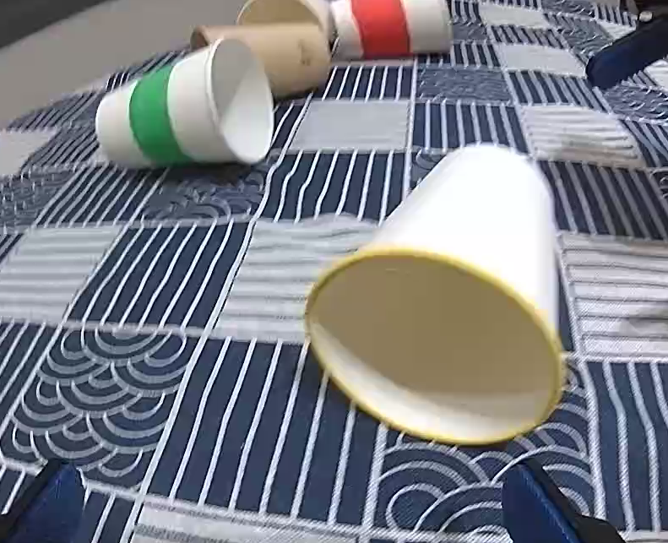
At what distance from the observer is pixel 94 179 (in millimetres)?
319

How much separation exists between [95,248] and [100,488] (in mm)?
144

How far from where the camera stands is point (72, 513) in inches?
3.67

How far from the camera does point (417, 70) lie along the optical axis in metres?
0.400

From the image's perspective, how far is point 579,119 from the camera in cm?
32.4

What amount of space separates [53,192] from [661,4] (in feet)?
1.251

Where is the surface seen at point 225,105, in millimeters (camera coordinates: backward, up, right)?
(-315, 106, -67)

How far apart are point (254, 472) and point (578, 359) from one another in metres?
0.126

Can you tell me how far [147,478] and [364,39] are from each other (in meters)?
0.367

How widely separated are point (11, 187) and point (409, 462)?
0.341 m

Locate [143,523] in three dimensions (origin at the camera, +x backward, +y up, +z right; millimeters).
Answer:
(-147, -82, -61)

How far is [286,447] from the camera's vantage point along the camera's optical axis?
6.53 inches

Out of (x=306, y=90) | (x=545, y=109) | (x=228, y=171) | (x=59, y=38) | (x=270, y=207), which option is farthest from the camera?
(x=59, y=38)

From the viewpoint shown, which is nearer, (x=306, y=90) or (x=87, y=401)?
(x=87, y=401)

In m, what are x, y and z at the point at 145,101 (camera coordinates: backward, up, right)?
(-0.266, 0.097, -0.103)

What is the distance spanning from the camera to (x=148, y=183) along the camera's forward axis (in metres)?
0.303

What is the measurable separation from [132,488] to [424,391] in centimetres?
10.3

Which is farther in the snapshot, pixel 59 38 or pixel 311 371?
pixel 59 38

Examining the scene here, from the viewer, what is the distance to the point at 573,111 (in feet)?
1.093

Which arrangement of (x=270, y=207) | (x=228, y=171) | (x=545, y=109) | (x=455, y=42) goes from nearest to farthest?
(x=270, y=207) → (x=228, y=171) → (x=545, y=109) → (x=455, y=42)

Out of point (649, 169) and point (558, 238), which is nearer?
point (558, 238)

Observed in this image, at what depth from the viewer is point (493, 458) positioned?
15.6cm

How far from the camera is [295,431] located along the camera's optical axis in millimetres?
171
